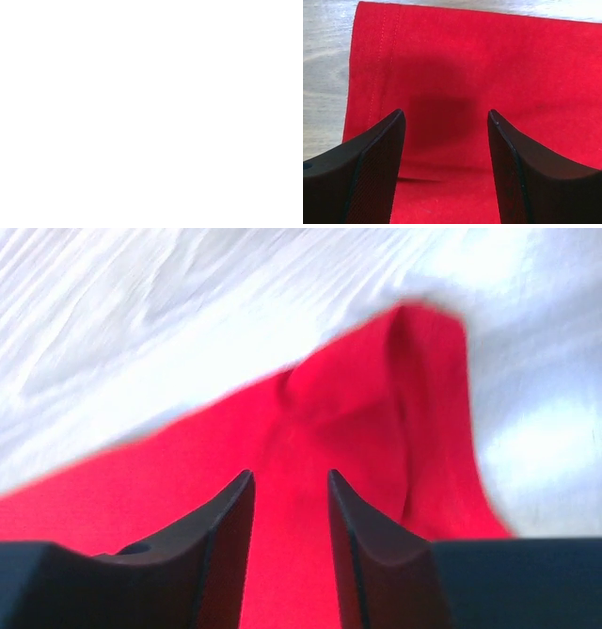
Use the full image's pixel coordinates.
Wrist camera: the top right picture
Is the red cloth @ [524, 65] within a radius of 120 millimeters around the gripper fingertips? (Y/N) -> Y
